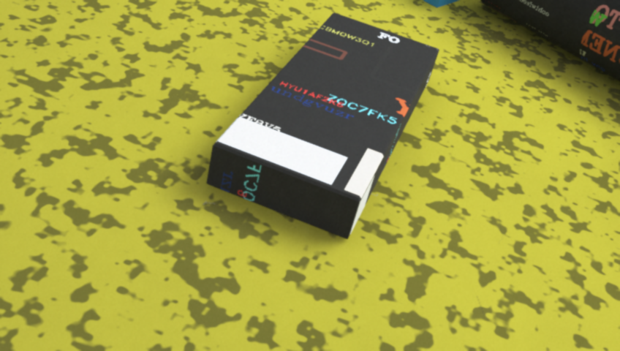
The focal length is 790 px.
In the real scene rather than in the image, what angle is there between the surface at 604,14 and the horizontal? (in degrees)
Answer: 75
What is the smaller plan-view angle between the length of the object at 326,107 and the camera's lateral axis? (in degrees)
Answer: 70
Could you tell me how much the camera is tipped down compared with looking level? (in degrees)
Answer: 35
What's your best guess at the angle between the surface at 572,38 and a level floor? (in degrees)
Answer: 64
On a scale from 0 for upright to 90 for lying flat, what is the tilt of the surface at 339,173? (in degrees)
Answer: 90
